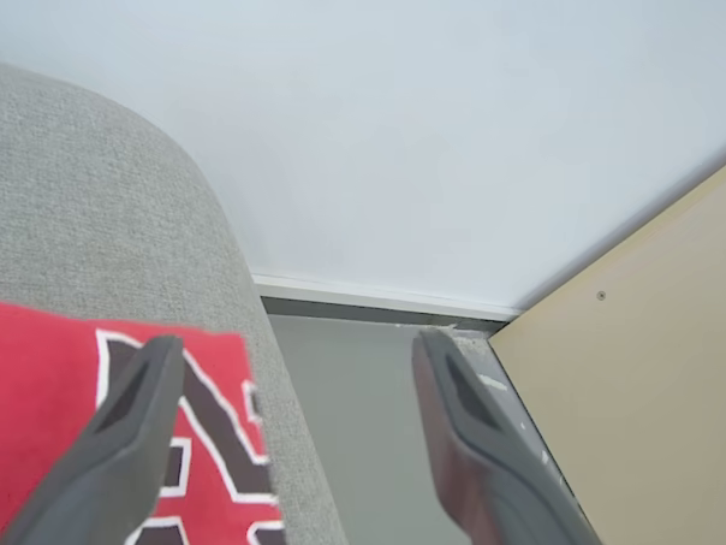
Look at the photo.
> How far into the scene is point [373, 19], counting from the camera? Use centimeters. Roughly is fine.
About 47 cm.
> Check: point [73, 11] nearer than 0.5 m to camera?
Yes
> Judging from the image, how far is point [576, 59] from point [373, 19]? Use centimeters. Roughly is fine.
I'd say 21 cm.
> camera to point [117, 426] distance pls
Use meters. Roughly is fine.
Maybe 0.08 m.
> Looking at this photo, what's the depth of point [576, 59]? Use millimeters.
568 mm.
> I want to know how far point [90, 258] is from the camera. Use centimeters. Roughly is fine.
Approximately 23 cm.
